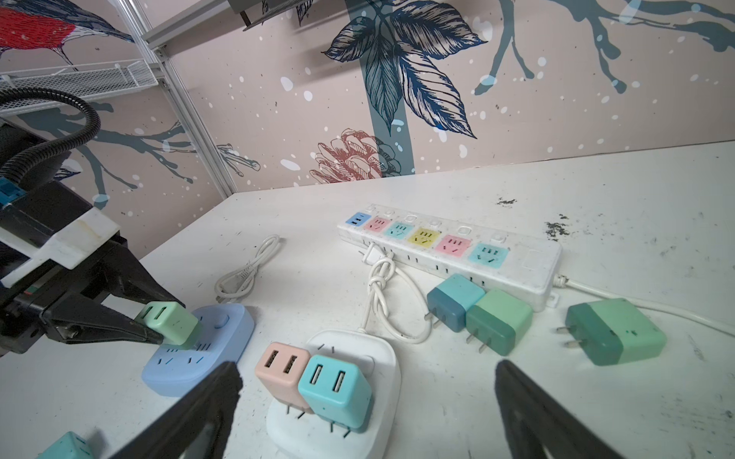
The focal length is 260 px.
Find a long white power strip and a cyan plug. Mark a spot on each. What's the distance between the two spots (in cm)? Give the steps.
Long white power strip: pixel (506, 260), depth ≈ 27.7 cm
Cyan plug: pixel (335, 389), depth ≈ 16.6 cm
Difference across the image ≈ 18.2 cm
Depth difference = 27.7 − 16.6 = 11.1 cm
Straight-line distance = √(difference across the image² + depth difference²) = √(18.2² + 11.1²) = 21.3 cm
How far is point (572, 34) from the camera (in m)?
0.428
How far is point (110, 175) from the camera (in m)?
0.622
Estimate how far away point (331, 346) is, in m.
0.247
